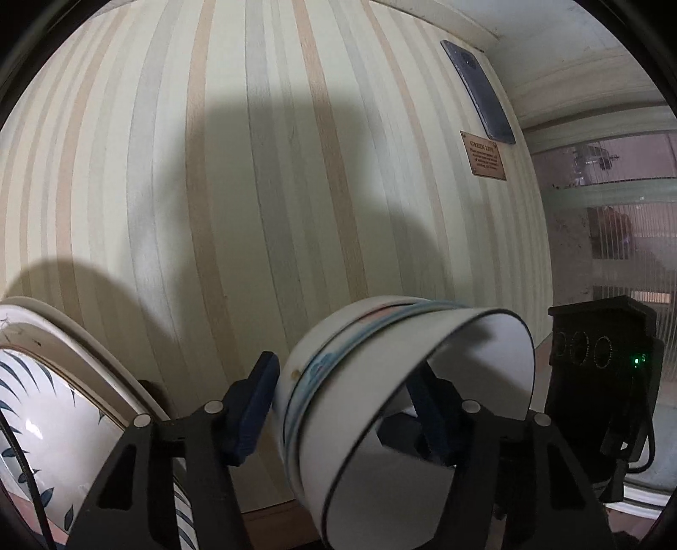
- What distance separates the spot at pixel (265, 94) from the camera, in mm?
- 129mm
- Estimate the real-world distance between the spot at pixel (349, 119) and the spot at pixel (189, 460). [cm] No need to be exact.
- 20cm
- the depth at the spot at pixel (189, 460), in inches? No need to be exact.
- 2in
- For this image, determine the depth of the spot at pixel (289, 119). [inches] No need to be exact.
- 5in
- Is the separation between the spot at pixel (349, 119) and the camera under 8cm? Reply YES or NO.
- NO
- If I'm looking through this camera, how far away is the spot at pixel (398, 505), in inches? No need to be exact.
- 3in
